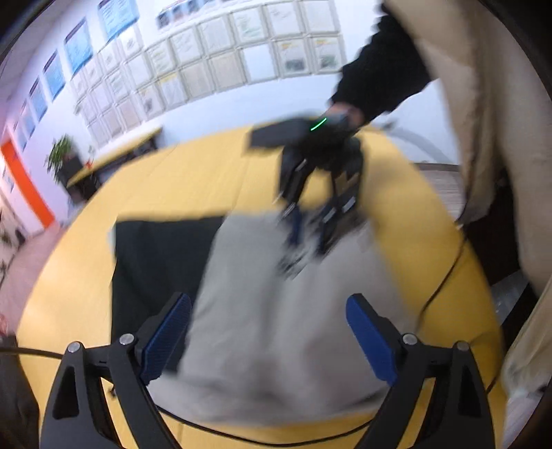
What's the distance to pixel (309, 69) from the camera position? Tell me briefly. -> It's 107.8 cm away.
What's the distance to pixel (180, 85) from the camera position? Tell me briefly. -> It's 119.0 cm away.
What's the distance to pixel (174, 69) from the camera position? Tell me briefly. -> It's 108.8 cm away.
